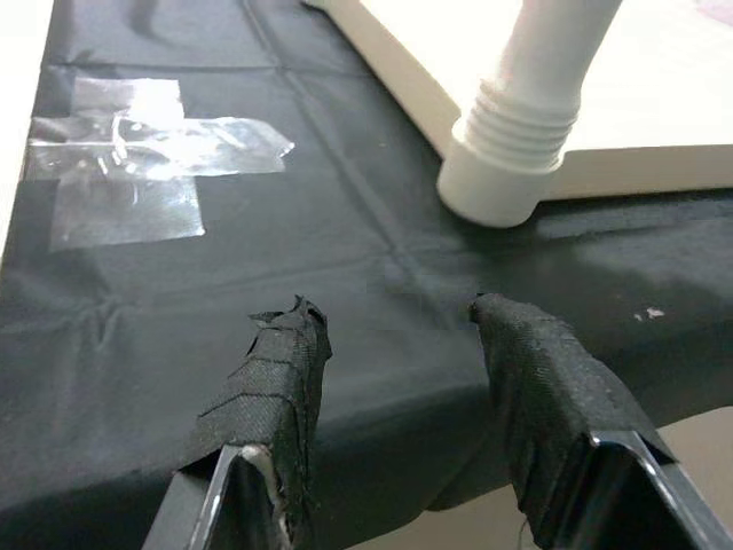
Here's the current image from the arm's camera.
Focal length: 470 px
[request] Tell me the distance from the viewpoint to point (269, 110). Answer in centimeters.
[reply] 25.5cm
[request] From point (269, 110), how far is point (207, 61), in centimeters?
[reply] 6.9cm
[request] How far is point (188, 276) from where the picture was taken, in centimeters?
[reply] 15.8cm
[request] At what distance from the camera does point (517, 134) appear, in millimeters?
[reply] 191mm
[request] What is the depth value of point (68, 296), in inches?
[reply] 5.6in
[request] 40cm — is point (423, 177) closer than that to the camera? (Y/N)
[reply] Y
